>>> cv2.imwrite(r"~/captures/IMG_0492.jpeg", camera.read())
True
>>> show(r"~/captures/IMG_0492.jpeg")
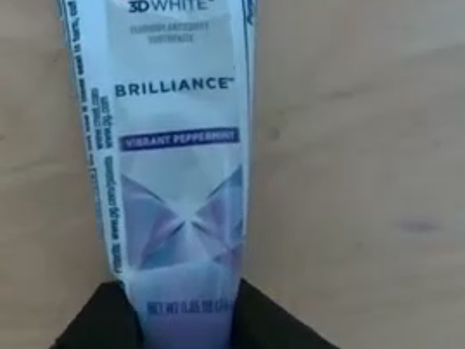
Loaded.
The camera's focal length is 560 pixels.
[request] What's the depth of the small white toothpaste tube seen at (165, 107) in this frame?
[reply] 8cm.
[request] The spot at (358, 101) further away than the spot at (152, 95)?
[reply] Yes
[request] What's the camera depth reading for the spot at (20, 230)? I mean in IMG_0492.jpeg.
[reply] Depth: 9cm.
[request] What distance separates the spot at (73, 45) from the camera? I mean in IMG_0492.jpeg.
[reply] 8cm from the camera.
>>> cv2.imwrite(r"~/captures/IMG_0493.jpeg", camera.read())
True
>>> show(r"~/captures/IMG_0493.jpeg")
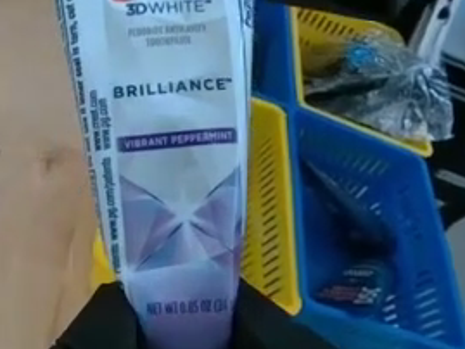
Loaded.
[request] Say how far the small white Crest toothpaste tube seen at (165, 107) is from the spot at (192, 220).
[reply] roughly 2cm
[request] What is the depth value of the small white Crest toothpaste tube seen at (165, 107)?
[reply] Approximately 9cm.
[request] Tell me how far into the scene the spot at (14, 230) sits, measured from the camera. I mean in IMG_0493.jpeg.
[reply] Close to 30cm.
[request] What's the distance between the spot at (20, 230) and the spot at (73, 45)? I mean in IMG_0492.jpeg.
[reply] I'd say 4cm.
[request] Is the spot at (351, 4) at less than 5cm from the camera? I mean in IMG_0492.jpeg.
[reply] No
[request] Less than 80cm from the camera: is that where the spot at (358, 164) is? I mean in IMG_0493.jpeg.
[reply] Yes
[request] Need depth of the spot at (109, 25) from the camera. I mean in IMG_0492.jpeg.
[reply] The camera is 8cm from the spot at (109, 25).
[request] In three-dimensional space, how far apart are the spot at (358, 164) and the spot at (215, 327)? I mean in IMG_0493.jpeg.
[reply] Estimated: 35cm.
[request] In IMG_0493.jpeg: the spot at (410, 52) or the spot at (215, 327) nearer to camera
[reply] The spot at (215, 327) is closer.
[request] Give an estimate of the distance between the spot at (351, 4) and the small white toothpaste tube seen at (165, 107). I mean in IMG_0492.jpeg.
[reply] Somewhere around 4cm.
